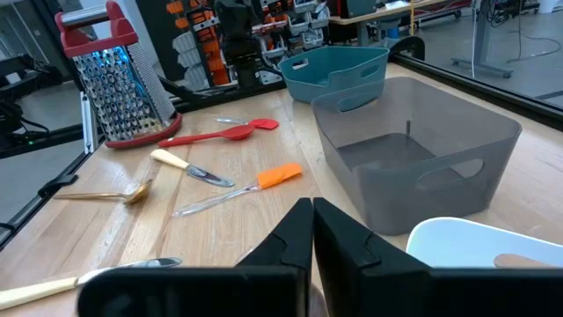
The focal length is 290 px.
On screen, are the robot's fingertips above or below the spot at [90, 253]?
above
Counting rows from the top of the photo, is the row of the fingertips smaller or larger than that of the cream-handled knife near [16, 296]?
smaller
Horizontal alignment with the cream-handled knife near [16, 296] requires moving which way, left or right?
left
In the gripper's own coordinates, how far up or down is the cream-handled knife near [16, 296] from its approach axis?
down 16.9 centimetres
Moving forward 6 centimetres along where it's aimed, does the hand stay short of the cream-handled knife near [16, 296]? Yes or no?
yes
